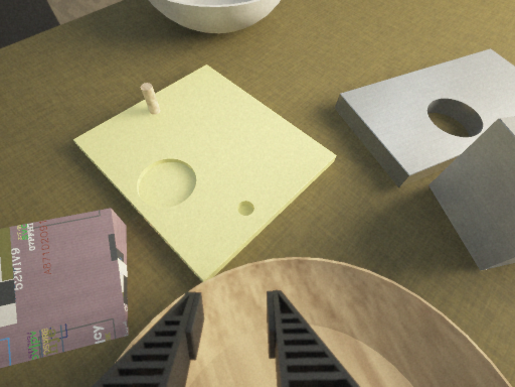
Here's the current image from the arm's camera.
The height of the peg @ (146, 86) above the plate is 0.9 inches.
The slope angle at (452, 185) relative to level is 90 deg.
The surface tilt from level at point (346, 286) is 34 deg.
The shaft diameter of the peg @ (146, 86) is 0.3 inches.
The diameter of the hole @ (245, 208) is 0.4 inches.
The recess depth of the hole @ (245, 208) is 0.2 inches.
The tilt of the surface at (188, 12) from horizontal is 68 deg.
